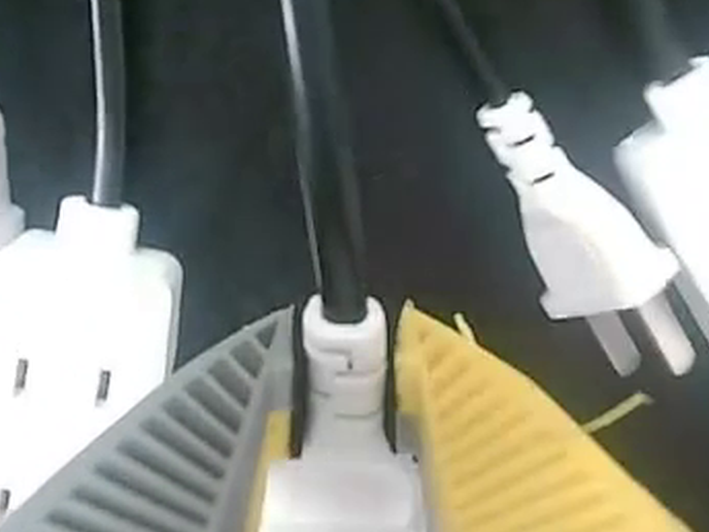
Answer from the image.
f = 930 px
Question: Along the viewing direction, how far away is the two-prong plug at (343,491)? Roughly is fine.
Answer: Roughly 5 inches.

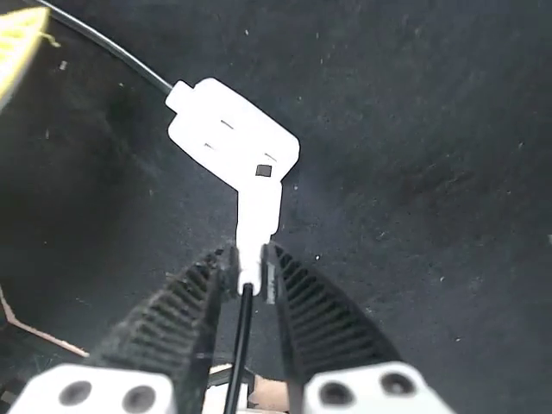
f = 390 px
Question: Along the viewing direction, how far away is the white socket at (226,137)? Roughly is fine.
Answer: Roughly 6 inches.

